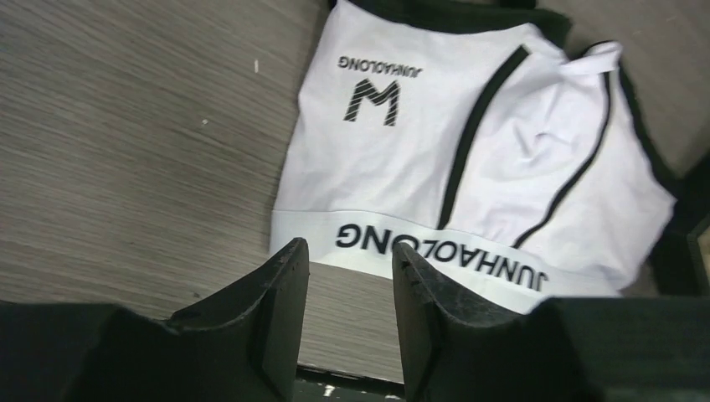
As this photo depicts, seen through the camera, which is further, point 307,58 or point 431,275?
point 307,58

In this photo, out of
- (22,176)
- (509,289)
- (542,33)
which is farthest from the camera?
(509,289)

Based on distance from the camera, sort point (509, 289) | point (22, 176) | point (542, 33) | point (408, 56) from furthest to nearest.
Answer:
point (509, 289) → point (542, 33) → point (408, 56) → point (22, 176)

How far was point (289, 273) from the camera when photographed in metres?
0.107

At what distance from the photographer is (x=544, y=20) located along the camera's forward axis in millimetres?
248

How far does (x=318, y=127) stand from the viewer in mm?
223

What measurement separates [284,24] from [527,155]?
0.187 meters

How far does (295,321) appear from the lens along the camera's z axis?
0.390 feet

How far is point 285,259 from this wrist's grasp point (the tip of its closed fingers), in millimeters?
37

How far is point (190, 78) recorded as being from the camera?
0.635 ft

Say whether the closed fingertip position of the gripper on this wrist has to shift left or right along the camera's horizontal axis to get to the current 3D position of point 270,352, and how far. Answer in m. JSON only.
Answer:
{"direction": "left", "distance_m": 0.017}

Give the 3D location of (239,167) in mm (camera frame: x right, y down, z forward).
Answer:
(-68, -21, 212)

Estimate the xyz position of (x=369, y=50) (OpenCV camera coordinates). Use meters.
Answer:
(0.009, -0.094, 0.223)

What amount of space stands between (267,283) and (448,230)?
0.654 ft

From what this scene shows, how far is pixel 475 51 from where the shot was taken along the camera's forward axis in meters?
0.246

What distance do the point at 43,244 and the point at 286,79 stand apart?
15.6 cm

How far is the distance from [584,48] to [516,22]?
0.082m

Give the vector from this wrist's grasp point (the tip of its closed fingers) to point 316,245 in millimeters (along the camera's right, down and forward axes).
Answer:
(-22, 10, 90)

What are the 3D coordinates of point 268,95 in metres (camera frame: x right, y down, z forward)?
(-0.050, -0.063, 0.209)

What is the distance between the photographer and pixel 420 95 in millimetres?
242

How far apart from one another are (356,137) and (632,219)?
0.270 m

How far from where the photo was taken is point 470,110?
0.828 feet

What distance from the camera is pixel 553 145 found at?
0.261 meters

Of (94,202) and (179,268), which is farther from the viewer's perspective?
(179,268)

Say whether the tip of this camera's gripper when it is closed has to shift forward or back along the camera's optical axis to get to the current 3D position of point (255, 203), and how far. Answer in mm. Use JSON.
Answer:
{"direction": "forward", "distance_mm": 70}

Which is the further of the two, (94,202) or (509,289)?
(509,289)

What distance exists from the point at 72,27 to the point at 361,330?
24.6cm
